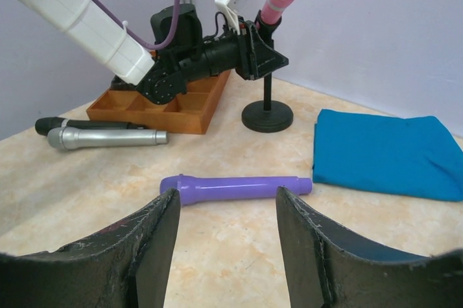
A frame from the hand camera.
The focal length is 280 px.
Query: Would the gripper still be short of the purple microphone at <211, 188> after advancing 60 millimetres in the direction it points? Write 1 for yes and 0 for no.
Result: 1
Query: The gripper needs to line up with the purple microphone at <211, 188>; what side-to-side move does that take in mm? Roughly is fine. Reply in plain English.
Result: Lining my fingers up with the purple microphone at <211, 188> takes a sideways move of 32 millimetres left.
